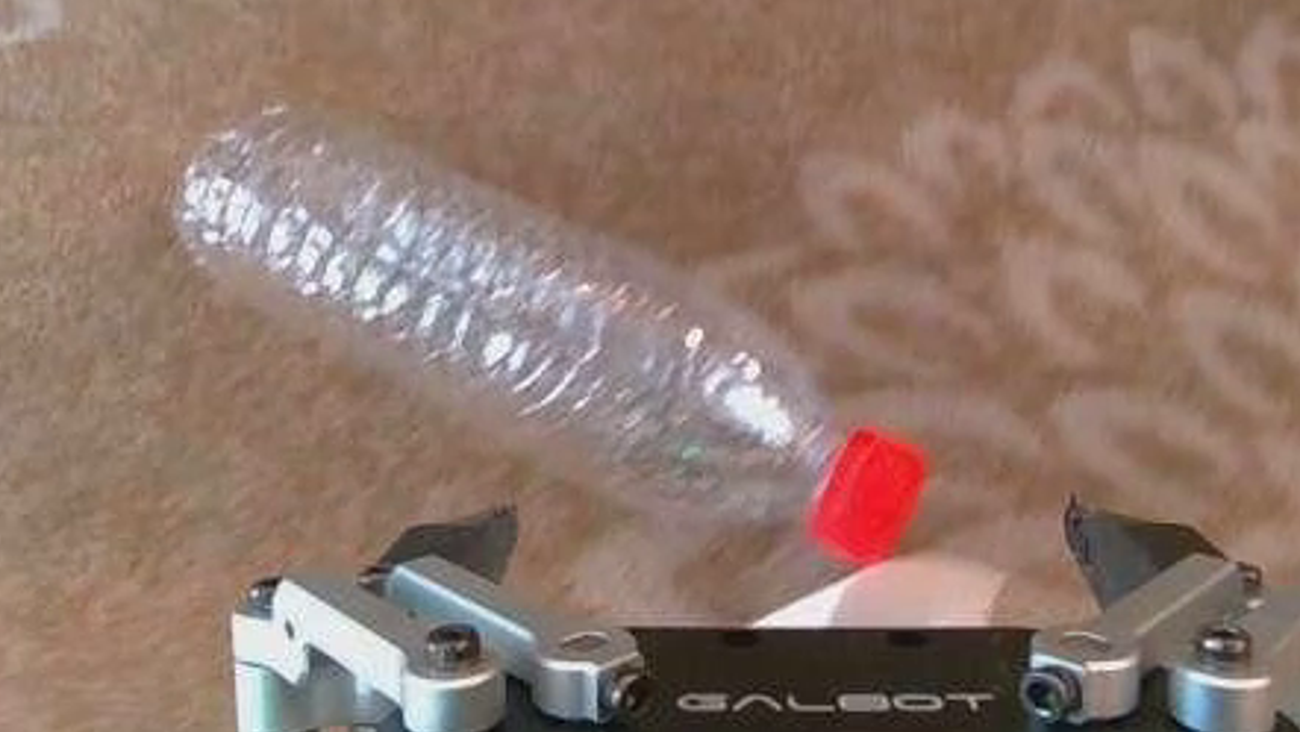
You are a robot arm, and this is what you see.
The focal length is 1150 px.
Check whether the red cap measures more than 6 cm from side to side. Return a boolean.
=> false
